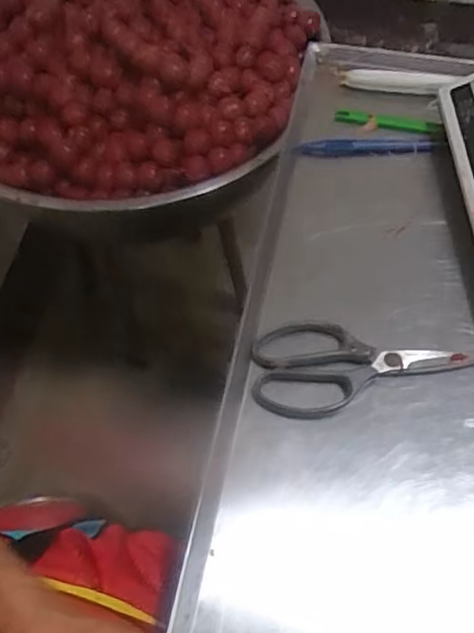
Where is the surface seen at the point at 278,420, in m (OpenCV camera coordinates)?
(0.038, 0.092, 0.537)

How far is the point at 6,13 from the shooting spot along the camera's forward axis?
0.998 meters

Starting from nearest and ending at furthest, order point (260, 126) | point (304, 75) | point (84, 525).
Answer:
1. point (84, 525)
2. point (304, 75)
3. point (260, 126)

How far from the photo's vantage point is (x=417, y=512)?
488 millimetres

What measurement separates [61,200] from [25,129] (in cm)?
12.4

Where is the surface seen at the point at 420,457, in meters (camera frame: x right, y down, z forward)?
(0.157, 0.121, 0.510)

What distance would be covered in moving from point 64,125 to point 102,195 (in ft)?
0.339

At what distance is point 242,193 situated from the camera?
0.889 m

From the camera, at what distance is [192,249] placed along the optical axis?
54.95 inches

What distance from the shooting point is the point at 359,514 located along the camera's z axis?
0.493m

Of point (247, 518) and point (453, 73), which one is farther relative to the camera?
point (453, 73)

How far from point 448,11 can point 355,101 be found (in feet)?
3.679

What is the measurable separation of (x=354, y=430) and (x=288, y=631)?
17.2cm

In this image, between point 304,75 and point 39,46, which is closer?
point 304,75

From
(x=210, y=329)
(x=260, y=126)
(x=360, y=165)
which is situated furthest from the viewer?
(x=210, y=329)

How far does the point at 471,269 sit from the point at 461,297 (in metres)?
0.030

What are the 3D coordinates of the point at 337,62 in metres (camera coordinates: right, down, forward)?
(0.120, -0.296, 0.756)

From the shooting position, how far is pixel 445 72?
0.720 meters

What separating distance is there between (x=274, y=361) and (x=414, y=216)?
213mm

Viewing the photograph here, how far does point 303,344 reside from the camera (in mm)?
572

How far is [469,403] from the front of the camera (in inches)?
20.76

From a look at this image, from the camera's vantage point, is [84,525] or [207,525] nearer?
[207,525]

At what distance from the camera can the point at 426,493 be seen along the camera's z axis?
1.622ft
